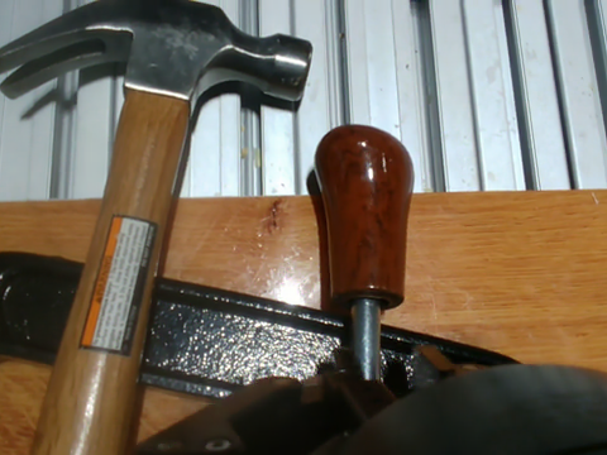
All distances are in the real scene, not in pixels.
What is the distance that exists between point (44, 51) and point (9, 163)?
0.060 meters

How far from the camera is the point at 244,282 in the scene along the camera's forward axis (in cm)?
26.3

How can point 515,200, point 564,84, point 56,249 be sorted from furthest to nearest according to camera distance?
point 564,84 > point 515,200 > point 56,249

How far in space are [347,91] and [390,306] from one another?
118 mm

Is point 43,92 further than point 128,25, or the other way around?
point 43,92

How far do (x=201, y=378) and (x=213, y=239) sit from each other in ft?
0.211

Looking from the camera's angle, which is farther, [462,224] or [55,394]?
[462,224]

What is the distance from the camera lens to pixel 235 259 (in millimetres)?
266

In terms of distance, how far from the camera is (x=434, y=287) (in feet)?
0.882

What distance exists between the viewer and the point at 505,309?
269 millimetres

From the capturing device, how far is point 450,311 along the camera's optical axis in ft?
0.875

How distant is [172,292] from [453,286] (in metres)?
0.129

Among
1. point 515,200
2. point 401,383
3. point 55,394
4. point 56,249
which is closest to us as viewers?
point 55,394

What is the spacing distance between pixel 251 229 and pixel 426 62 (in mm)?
128

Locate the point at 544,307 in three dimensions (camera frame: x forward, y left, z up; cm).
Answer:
(27.0, -11.2, -3.7)

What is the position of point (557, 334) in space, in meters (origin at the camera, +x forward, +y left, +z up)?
(0.268, -0.117, -0.049)

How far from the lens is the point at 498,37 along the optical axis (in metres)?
0.306

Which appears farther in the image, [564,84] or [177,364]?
[564,84]

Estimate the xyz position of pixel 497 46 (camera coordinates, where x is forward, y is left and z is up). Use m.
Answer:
(0.305, -0.102, 0.095)

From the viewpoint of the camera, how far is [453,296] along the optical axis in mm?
269

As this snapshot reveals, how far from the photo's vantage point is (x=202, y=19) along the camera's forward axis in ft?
0.842

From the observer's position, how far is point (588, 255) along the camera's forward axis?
27.8cm

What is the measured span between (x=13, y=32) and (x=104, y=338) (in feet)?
0.579
